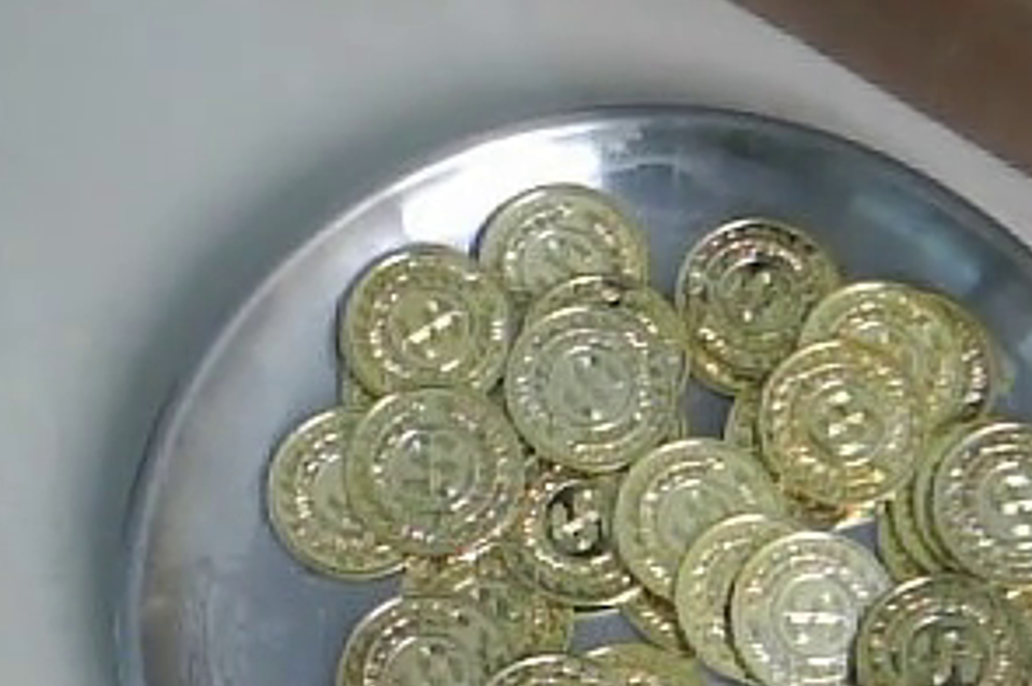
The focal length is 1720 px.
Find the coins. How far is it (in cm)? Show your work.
Location: (638, 544)
Edges: (618, 550), (759, 466)
Apparent size = sqrt((759 - 618)^2 + (550 - 466)^2) = 164 px
Actual size ≈ 3.3 cm
Distance = focal length * actual size / apparent size = 1720 * 3.3 / 164 = 34.6 cm
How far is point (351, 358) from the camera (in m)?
0.34
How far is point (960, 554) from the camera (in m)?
0.34
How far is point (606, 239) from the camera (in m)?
0.35
